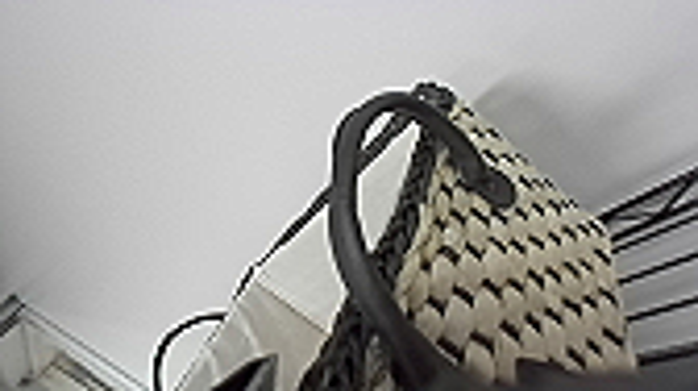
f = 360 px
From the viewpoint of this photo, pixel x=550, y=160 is 0.31 m away.
